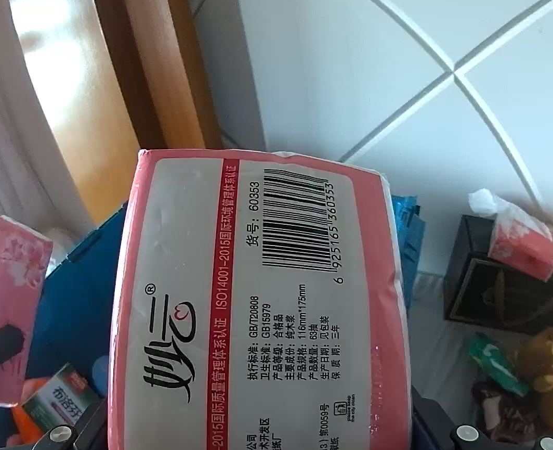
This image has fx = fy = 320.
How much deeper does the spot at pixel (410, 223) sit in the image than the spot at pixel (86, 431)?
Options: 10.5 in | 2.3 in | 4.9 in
10.5 in
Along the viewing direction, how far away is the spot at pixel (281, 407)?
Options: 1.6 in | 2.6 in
2.6 in
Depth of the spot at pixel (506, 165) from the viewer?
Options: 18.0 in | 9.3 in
18.0 in
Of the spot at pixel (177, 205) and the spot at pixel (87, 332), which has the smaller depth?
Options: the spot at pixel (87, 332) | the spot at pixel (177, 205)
the spot at pixel (177, 205)
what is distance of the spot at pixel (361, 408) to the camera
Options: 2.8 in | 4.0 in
2.8 in
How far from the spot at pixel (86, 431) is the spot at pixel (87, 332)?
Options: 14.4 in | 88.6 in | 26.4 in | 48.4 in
14.4 in
